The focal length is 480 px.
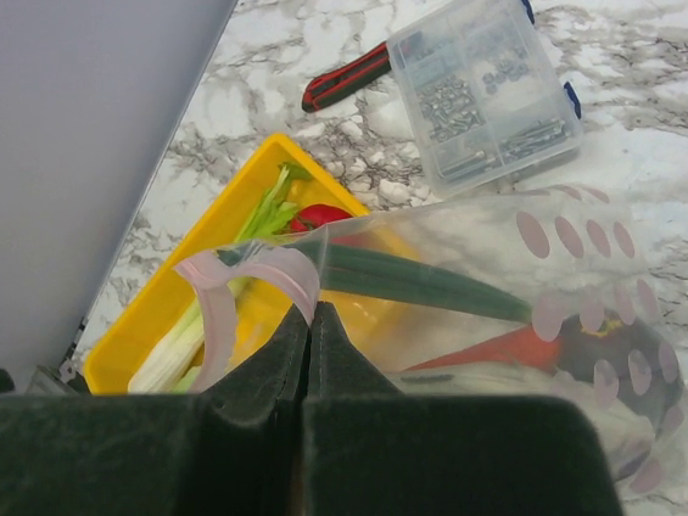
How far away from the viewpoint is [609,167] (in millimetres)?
417

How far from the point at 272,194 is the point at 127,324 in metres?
0.234

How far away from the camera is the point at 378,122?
21.35 inches

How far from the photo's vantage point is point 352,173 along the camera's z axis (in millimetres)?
539

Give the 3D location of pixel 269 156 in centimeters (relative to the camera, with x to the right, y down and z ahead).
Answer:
(-8.3, -11.4, 53.3)

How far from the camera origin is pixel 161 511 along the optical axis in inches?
1.19

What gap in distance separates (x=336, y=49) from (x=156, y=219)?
1.116ft

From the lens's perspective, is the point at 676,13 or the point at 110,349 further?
the point at 110,349

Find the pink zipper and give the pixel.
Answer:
(261,268)

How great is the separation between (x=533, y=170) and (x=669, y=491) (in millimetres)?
273

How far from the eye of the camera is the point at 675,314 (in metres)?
0.366

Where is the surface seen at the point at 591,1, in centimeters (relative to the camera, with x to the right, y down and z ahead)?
(24.3, -25.2, 46.5)

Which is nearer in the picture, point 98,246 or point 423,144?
point 423,144

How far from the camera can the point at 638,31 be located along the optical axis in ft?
1.431

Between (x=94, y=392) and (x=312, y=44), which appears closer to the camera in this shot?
(x=94, y=392)

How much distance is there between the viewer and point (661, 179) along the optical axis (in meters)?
0.395

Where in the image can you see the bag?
(514, 298)

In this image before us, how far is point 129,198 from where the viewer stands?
0.736 meters

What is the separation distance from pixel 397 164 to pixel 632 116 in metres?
0.220
